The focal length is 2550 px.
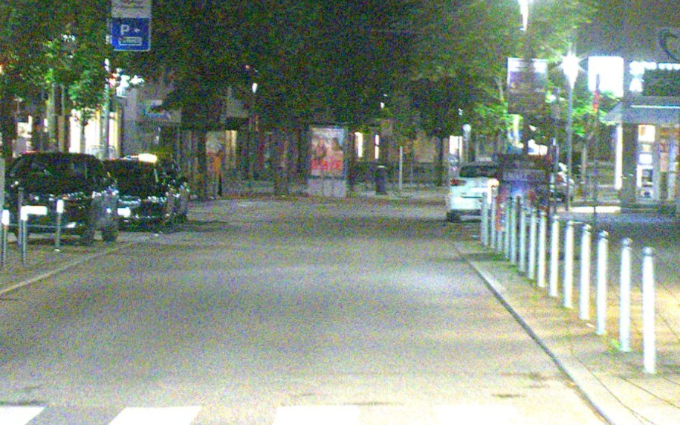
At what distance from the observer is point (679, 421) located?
50.1ft

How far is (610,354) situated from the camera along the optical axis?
2049 cm

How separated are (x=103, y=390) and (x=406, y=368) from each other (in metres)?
2.83

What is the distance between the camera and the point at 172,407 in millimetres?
16700

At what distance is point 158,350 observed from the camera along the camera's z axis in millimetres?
21335

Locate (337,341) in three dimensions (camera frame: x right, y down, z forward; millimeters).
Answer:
(-26, 1132, 22559)

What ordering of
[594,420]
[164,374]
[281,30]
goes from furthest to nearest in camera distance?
[281,30] > [164,374] > [594,420]

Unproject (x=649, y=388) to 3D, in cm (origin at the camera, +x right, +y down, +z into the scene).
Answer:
(212, 120, 1732)

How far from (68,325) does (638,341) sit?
5465mm

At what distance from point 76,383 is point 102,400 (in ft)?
3.92

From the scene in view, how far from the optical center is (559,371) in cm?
1916

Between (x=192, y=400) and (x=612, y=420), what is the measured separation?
120 inches

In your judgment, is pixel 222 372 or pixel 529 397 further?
pixel 222 372

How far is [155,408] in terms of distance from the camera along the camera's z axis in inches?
658

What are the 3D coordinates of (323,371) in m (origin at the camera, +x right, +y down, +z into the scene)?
(-0.12, 1.20, 19.35)

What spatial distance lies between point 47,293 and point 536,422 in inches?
548

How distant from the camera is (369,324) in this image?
24.4 meters

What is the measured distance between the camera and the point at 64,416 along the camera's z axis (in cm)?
1624

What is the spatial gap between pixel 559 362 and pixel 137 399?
4245 millimetres

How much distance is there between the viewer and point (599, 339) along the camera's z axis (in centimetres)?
2239

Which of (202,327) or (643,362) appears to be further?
(202,327)

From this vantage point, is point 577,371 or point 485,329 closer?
point 577,371

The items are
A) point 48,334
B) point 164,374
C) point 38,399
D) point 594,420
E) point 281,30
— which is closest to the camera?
point 594,420
